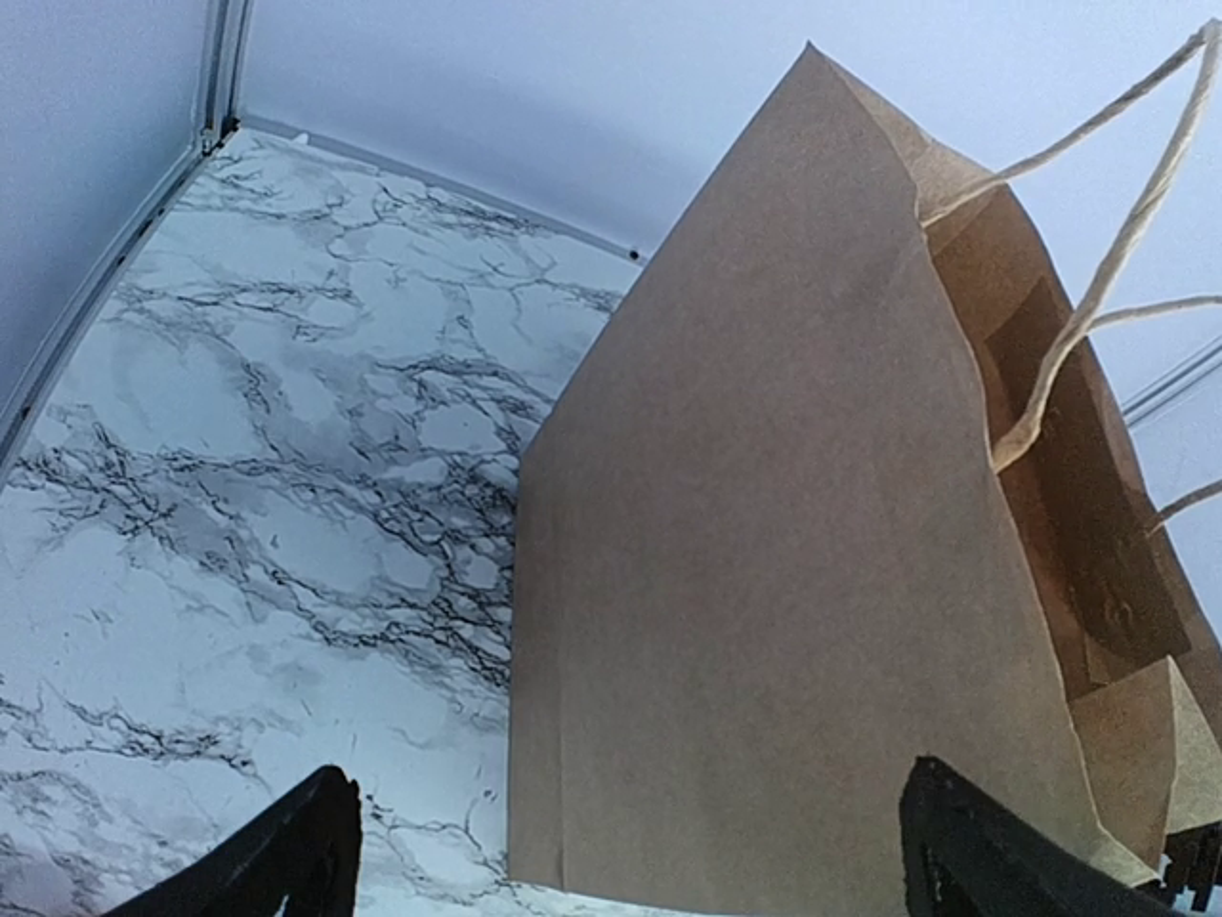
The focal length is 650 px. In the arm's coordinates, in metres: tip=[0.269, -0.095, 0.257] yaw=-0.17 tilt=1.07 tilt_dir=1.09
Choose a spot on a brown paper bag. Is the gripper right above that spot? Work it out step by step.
Brown paper bag: pixel (787, 593)
Where the gripper would land: (392, 811)
Error right in the picture ≈ 0.060 m
Error up in the picture ≈ 0.054 m
Picture right, in the arm's axes = (cos(yaw), sin(yaw)) = (cos(-0.17), sin(-0.17)) = (0.986, -0.169)
Picture up, in the arm's axes = (-sin(yaw), cos(yaw)) = (0.169, 0.986)
Move = error right × picture right + error up × picture up = 0.060 × (0.986, -0.169) + 0.054 × (0.169, 0.986) = (0.068, 0.043) m
Goal = tip + move = (0.269, -0.095) + (0.068, 0.043) = (0.337, -0.052) m
Length of the move = √(0.068² + 0.043²) = 0.080 m
Lined up (within 0.02 m)? 0.080 ≥ 0.02, so no
